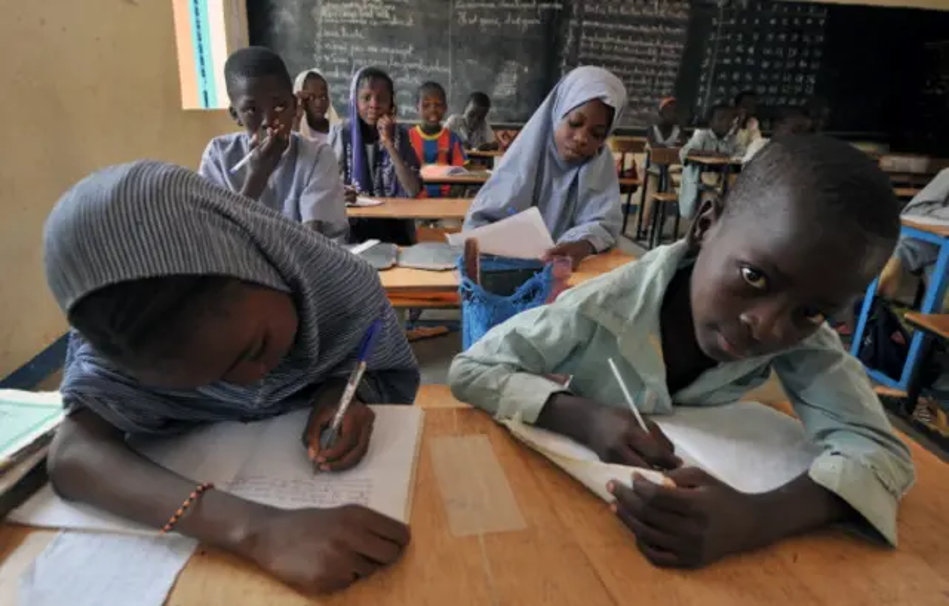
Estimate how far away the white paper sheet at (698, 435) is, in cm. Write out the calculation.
Edge pixels: (523, 443), (799, 421)
Actual span: about 34.6 cm
Apparent span = sqrt((799 - 523)^2 + (443 - 421)^2) = 277 px
Focal length: about 600 px
Distance = focal length * actual span / apparent span = 600 * 34.6 / 277 = 74.9 cm
